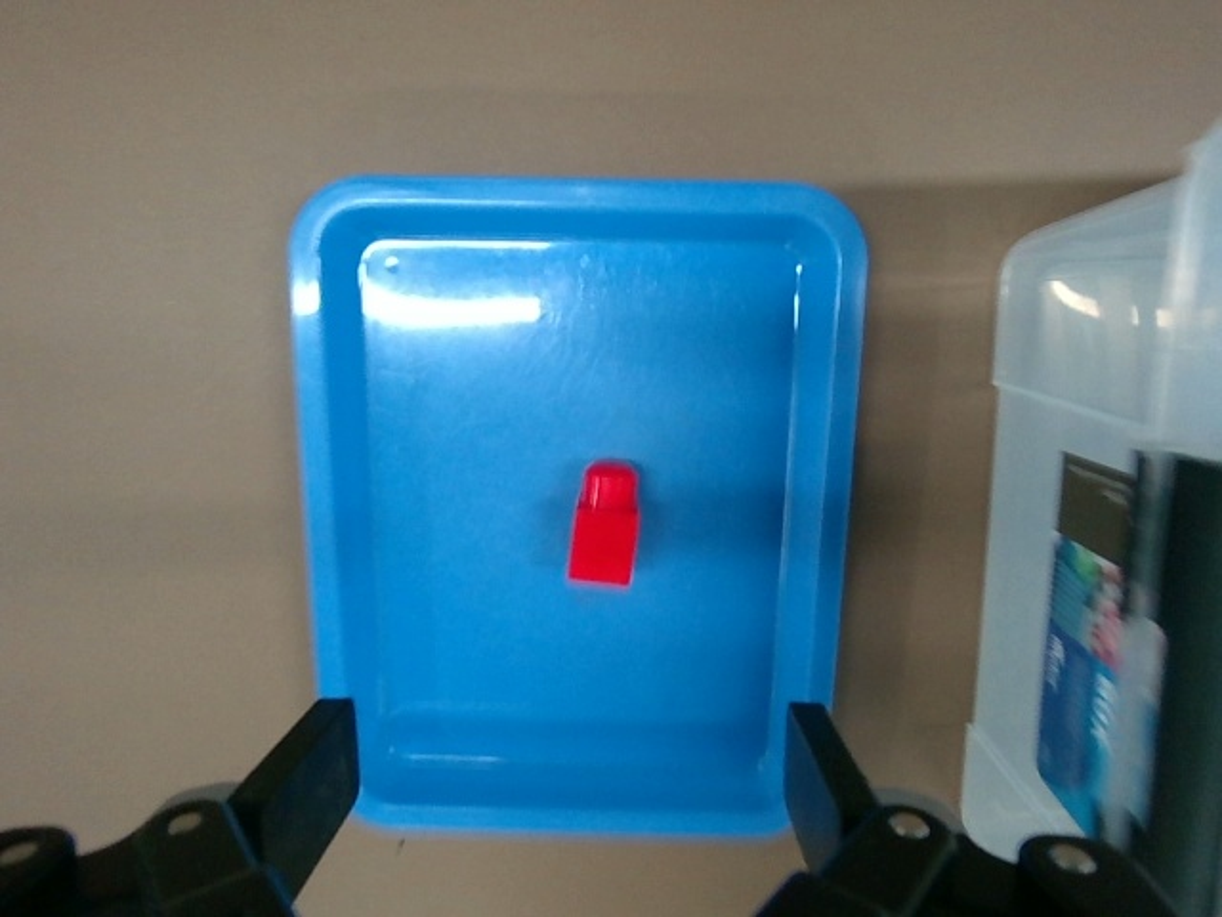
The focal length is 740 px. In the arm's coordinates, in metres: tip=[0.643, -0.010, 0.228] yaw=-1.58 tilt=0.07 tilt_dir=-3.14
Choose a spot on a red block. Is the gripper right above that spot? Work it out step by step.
Red block: pixel (608, 526)
Spot straight below the gripper: (595, 534)
Offset right in the image ≈ 0.006 m
Offset up in the image ≈ 0.003 m
Image right, in the arm's axes = (cos(yaw), sin(yaw)) = (cos(-1.58), sin(-1.58)) = (-0.009, -1.000)
Image up, in the arm's axes = (-sin(yaw), cos(yaw)) = (1.000, -0.009)
Move = offset right × image right + offset up × image up = 0.006 × (-0.009, -1.000) + 0.003 × (1.000, -0.009) = (0.003, -0.006) m
Goal = tip + move = (0.643, -0.010) + (0.003, -0.006) = (0.646, -0.016) m
Length of the move = √(0.003² + (-0.006)²) = 0.007 m
Lined up (within 0.02 m)? 0.007 < 0.02, so yes
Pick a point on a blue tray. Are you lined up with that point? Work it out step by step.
Blue tray: pixel (459, 421)
Spot straight below the gripper: (595, 534)
Offset right in the image ≈ -0.069 m
Offset up in the image ≈ 0.051 m
Image right, in the arm's axes = (cos(yaw), sin(yaw)) = (cos(-1.58), sin(-1.58)) = (-0.009, -1.000)
Image up, in the arm's axes = (-sin(yaw), cos(yaw)) = (1.000, -0.009)
Move = offset right × image right + offset up × image up = -0.069 × (-0.009, -1.000) + 0.051 × (1.000, -0.009) = (0.052, 0.069) m
Goal = tip + move = (0.643, -0.010) + (0.052, 0.069) = (0.695, 0.059) m
Length of the move = √(0.052² + 0.069²) = 0.086 m
Lined up (within 0.02 m)? 0.086 ≥ 0.02, so no
